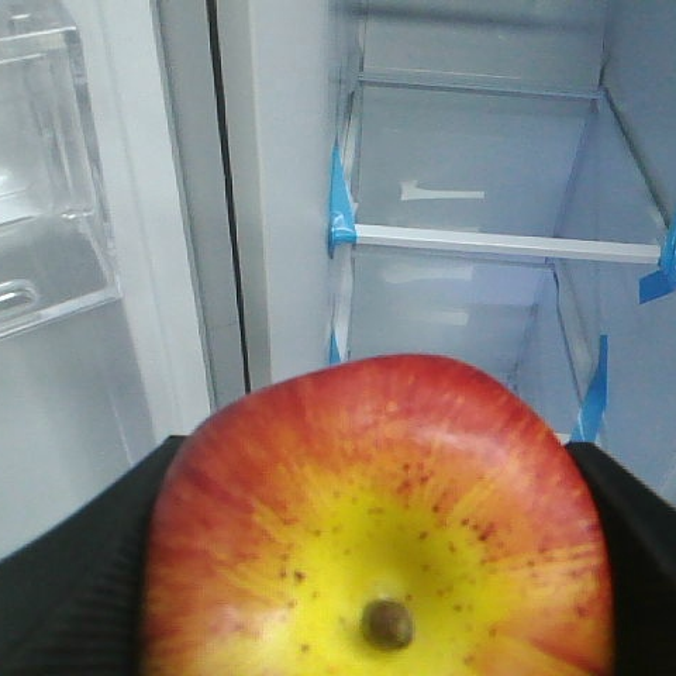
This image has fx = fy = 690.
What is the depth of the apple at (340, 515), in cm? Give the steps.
Physical span ≈ 5.8 cm
Edges: (152, 515), (596, 515)
Apparent span = 596 - 152 = 444 px
Distance = focal length * physical span / apparent span = 690 * 5.8 / 444 = 9.0 cm
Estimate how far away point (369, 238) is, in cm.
57.2
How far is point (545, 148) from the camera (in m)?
0.898
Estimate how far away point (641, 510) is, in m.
0.092
